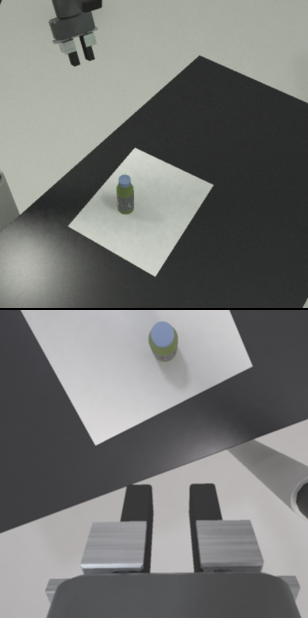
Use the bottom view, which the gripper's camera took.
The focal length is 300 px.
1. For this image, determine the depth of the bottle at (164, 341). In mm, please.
About 387 millimetres from the camera.
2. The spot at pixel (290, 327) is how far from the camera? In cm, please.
Somewhere near 48.3 centimetres.
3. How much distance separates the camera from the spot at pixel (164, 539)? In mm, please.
It's 1546 millimetres away.
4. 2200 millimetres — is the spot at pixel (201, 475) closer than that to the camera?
yes
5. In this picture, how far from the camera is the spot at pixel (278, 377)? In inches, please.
Close to 19.7 inches.
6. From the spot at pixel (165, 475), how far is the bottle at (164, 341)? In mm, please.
I'd say 1107 millimetres.
